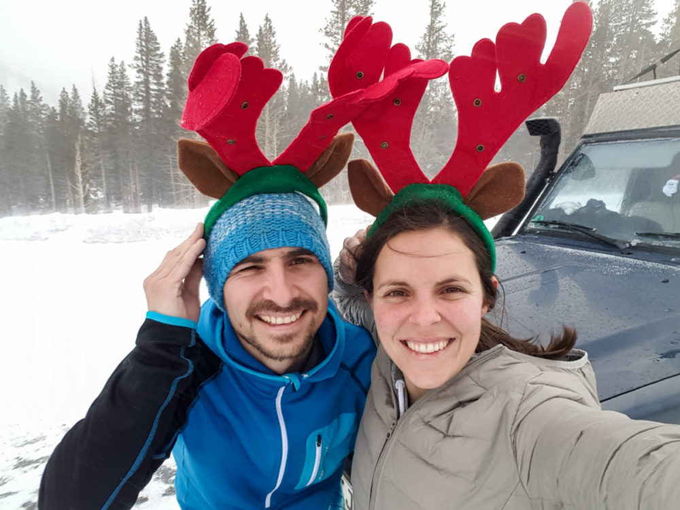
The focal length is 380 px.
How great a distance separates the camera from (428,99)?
15719 millimetres

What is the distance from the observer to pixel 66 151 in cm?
3991

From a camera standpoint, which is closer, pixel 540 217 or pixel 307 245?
pixel 307 245

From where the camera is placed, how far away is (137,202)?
4603 cm

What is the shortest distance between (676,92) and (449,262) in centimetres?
310

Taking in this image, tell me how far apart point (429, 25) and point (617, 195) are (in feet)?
47.0

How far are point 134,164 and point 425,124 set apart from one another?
33.9 metres

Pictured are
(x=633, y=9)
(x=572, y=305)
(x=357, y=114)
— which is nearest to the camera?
(x=357, y=114)

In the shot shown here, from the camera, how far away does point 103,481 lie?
133cm

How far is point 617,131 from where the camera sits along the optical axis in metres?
3.13

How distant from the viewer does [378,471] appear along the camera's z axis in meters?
1.37

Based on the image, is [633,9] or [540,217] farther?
[633,9]

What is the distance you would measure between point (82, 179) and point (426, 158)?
121 ft

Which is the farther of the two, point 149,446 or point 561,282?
point 561,282

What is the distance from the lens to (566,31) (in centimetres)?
139

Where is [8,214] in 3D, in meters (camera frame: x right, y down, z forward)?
(-42.99, -5.25, 48.84)

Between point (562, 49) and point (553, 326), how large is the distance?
119cm

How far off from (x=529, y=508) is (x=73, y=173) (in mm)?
52463

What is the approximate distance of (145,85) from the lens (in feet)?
92.7

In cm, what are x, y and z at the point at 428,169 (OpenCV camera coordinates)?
(572, -554, 2445)

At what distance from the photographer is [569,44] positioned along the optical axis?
140cm

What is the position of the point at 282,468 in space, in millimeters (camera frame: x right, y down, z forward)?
(-244, 908, 1599)

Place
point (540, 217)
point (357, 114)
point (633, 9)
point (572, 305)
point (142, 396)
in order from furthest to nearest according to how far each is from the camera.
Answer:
1. point (633, 9)
2. point (540, 217)
3. point (572, 305)
4. point (357, 114)
5. point (142, 396)
